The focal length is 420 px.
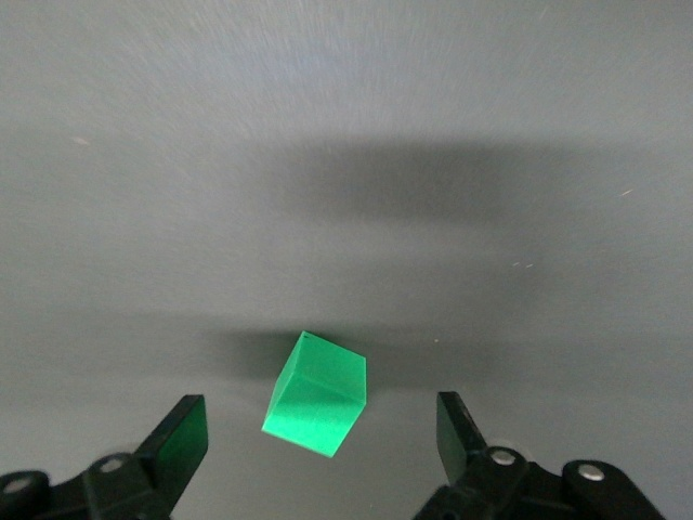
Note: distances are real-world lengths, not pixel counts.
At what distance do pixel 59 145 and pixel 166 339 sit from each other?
0.097m

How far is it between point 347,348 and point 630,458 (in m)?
0.166

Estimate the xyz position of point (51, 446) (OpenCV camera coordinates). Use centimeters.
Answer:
(-16.5, 10.1, 23.0)

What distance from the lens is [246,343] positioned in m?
0.204

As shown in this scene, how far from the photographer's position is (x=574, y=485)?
95 mm

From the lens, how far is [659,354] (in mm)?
200

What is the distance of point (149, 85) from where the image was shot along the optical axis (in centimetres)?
16.4

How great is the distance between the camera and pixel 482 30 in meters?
0.154

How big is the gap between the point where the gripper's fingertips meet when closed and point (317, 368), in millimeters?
24

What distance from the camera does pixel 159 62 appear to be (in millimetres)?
161

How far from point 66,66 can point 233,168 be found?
7.3 centimetres

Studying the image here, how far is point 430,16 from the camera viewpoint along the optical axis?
0.502 ft

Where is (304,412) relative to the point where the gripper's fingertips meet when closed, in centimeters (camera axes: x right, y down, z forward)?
(-0.8, -0.1, 1.1)

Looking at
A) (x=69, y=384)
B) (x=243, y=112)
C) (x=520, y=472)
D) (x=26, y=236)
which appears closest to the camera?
(x=520, y=472)

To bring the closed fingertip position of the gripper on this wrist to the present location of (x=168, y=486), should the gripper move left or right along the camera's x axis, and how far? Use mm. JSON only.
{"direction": "left", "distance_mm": 42}

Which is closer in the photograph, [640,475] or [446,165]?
[446,165]

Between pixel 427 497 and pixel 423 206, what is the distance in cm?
16.8

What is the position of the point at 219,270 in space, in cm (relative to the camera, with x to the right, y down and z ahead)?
(-5.9, 0.3, 19.1)

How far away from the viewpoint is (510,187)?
0.571 ft

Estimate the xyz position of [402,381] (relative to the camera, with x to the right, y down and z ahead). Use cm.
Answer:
(2.6, 5.9, 21.0)

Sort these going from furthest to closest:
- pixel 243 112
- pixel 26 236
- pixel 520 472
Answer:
1. pixel 26 236
2. pixel 243 112
3. pixel 520 472

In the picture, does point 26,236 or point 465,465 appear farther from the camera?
point 26,236

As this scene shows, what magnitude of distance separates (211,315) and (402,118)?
0.124m

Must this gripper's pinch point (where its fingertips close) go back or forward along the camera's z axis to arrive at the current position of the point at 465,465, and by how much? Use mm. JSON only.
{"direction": "back", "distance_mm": 50}

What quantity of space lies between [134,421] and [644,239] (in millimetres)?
264

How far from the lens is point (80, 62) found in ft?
0.529

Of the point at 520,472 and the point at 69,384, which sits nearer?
the point at 520,472
